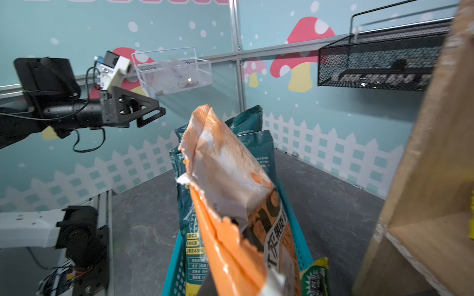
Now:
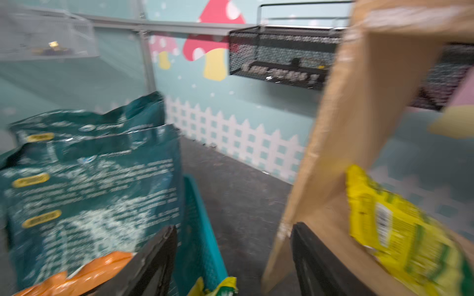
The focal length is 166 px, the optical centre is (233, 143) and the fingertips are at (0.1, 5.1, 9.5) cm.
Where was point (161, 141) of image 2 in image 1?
[260, 143]
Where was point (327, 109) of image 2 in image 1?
[429, 108]
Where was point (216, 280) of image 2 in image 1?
[303, 266]
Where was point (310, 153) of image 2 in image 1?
[411, 150]
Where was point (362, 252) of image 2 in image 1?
out of view
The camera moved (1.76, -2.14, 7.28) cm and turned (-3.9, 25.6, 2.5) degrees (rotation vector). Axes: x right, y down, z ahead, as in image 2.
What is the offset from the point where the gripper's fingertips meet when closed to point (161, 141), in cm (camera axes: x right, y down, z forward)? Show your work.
Match in image 1: (260, 143)
Lens distortion: small
Without the rotation = (260, 143) rotated by (3.9, -25.6, -2.5) degrees = (184, 132)
Parallax in x = 184 - 161 = 23 px
Pixels from centre = 184 - 233 = -49 px
Depth = (focal length · move right - pixels from centre · move ahead) / parallax = (166 · 1.76 - (-49) · 7.28) / 23 = (292.16 - (-356.72)) / 23 = 648.88 / 23 = 28.2 cm
Right of the camera = (x - centre x) · depth / focal length = (161 - 233) · 28.2 / 166 = -12.2 cm
Down from the camera = (y - centre y) · depth / focal length = (141 - 143) · 28.2 / 166 = -0.3 cm
From the fingertips = (right, down, depth) - fingertips = (-12.2, -0.3, 28.2) - (0.1, 5.1, 9.5) = (-12.3, -5.4, 18.7) cm
If I closed now, would that point be between the fingertips? no
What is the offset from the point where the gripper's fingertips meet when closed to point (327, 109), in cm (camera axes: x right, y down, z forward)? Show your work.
Match in image 1: (429, 108)
Lens distortion: small
Without the rotation = (429, 108) rotated by (3.9, -25.6, -2.5) degrees = (308, 103)
Parallax in x = 308 - 327 = -19 px
Pixels from centre = 308 - 233 = 75 px
Depth = (focal length · move right - pixels from centre · move ahead) / parallax = (166 · 1.76 - 75 · 7.28) / (-19) = (292.16 - 546) / (-19) = -253.84 / (-19) = 13.4 cm
Right of the camera ≈ 7.6 cm
Down from the camera ≈ -2.5 cm
From the fingertips = (right, down, depth) - fingertips = (7.6, -2.5, 13.4) - (0.1, 5.1, 9.5) = (7.5, -7.6, 3.9) cm
If I closed now, would that point be between the fingertips? no
